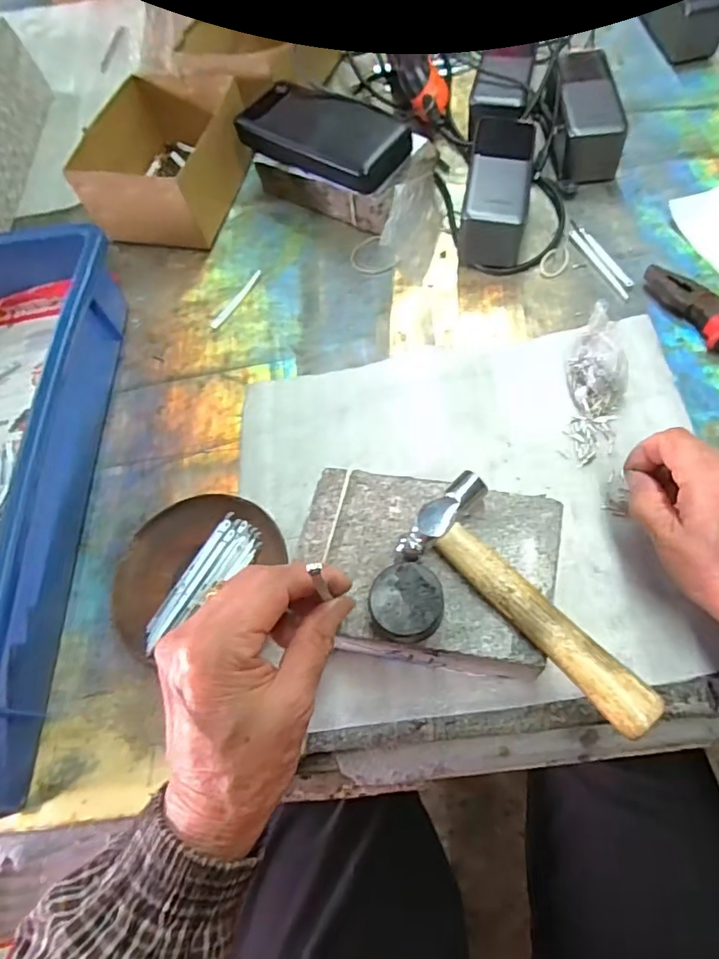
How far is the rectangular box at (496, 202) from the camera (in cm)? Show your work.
Opposite edges: (511, 118), (484, 269)
Actual size: about 13.6 cm
Size in the image = sqrt((511 - 484)^2 + (269 - 118)^2) = 153 px
Focal length: about 550 px
Distance from the camera = focal length * actual size / size in the image = 550 * 13.6 / 153 = 48.9 cm
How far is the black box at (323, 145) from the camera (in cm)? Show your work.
Opposite edges: (248, 106), (403, 163)
Actual size: about 15.0 cm
Size in the image = sqrt((403 - 248)^2 + (163 - 106)^2) = 165 px
Distance from the camera = focal length * actual size / size in the image = 550 * 15.0 / 165 = 50.0 cm
